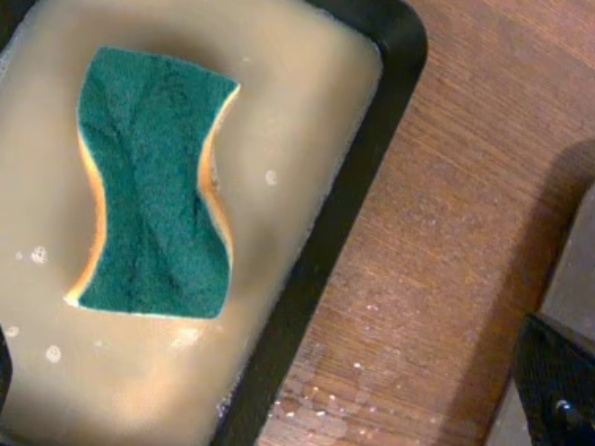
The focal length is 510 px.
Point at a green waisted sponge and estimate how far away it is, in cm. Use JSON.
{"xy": [153, 178], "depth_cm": 22.5}
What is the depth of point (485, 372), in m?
0.29
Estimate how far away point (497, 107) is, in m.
0.31
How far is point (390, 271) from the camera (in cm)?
28.2
